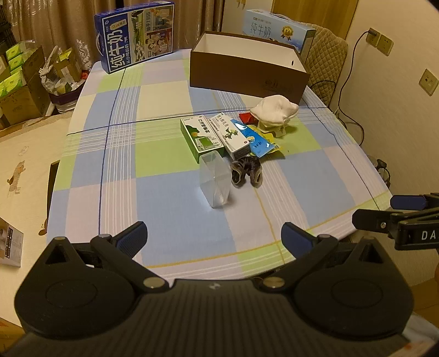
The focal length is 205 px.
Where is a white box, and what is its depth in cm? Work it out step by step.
Pixel: (232, 137)
Edges: (221, 141), (239, 129)
Size in the image = √((239 − 221)² + (141 − 129)²) = 22 px
Actual size ≈ 4.1 cm
Distance = focal length × actual size ÷ size in the image = 205 × 4.1 ÷ 22 = 38.2 cm
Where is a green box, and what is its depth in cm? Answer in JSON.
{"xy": [199, 137], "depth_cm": 41.4}
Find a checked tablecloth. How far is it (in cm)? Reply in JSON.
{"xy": [170, 208], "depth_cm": 34.6}
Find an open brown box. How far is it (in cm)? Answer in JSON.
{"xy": [246, 74], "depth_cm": 52.2}
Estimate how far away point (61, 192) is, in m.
0.334
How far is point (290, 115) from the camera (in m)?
0.450
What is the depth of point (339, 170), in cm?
43.7
